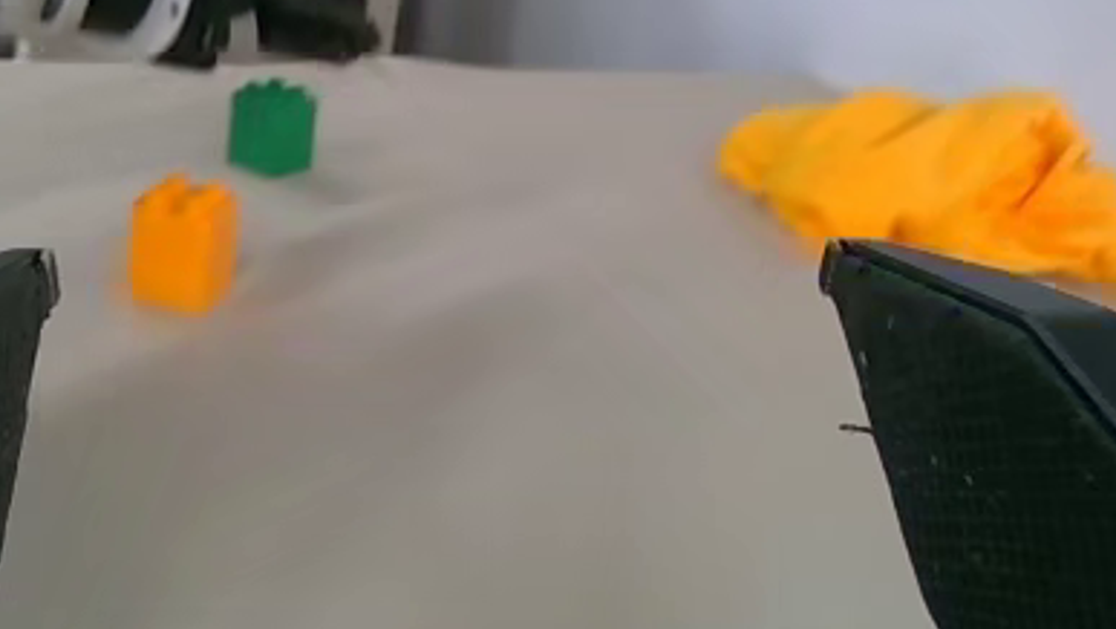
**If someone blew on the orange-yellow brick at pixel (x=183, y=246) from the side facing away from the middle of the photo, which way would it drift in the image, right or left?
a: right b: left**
a

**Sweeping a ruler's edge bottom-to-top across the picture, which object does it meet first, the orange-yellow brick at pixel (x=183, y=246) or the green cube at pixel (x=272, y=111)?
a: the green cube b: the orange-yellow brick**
b

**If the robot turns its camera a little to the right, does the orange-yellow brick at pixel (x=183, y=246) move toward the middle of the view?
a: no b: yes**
a

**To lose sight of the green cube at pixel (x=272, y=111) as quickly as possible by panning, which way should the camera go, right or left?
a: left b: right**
b

